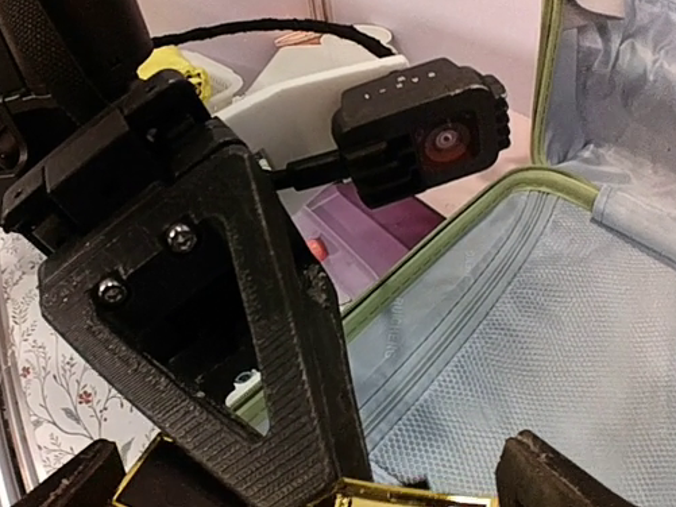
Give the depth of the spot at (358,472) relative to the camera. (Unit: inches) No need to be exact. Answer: 3 inches
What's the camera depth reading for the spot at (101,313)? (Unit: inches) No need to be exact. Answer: 4 inches
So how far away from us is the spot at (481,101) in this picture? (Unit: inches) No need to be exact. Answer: 5 inches
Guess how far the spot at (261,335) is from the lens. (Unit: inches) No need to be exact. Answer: 3 inches
